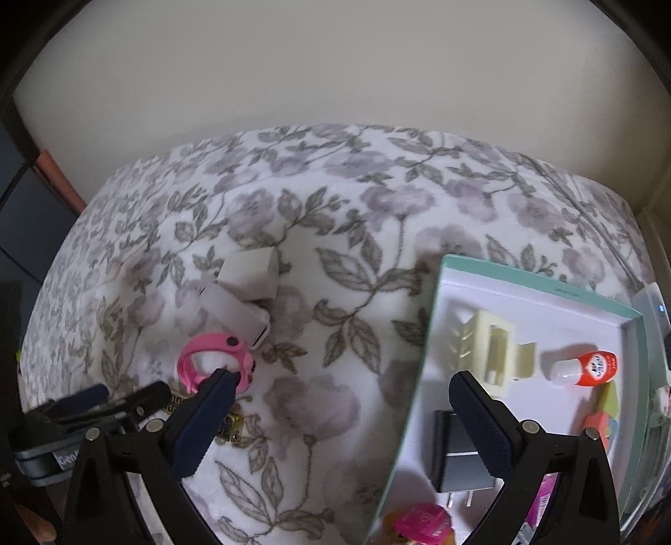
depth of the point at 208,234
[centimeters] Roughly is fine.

25

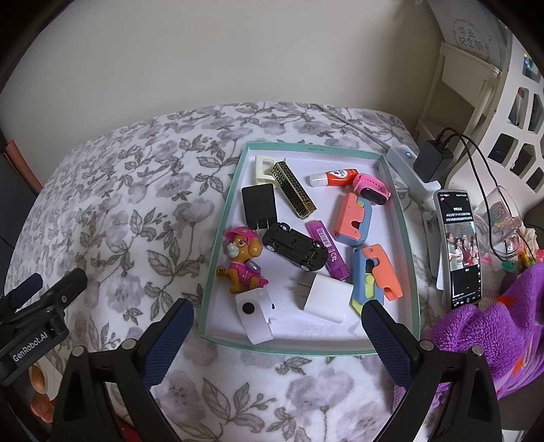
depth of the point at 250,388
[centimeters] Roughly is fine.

18

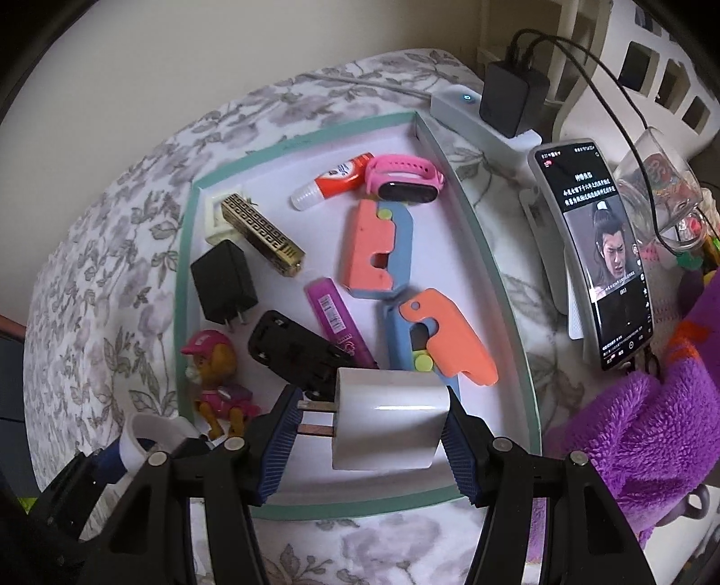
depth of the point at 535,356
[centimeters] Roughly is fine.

16

